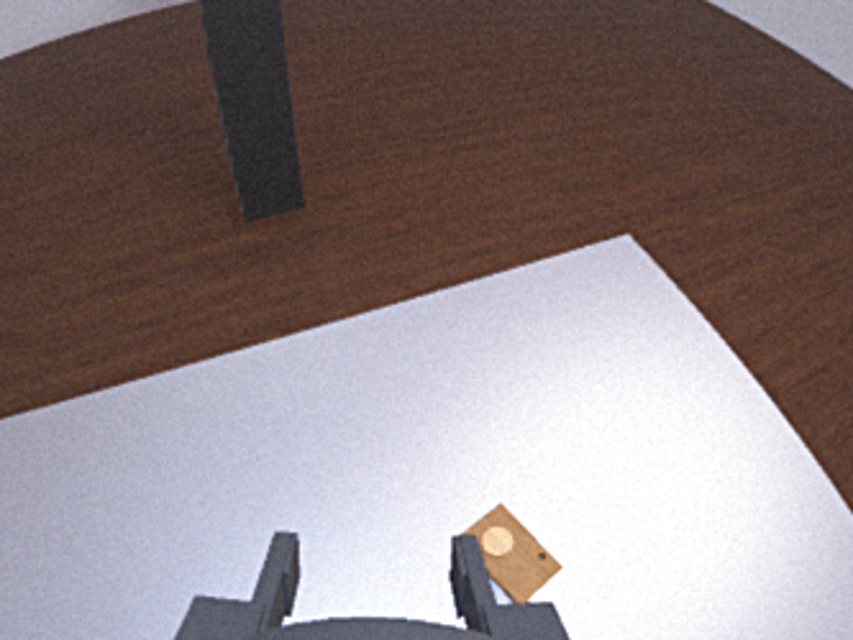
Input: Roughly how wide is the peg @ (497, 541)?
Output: 2.6 cm
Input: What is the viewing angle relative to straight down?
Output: 40 deg
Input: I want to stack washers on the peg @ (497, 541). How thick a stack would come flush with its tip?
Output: 0.6 cm
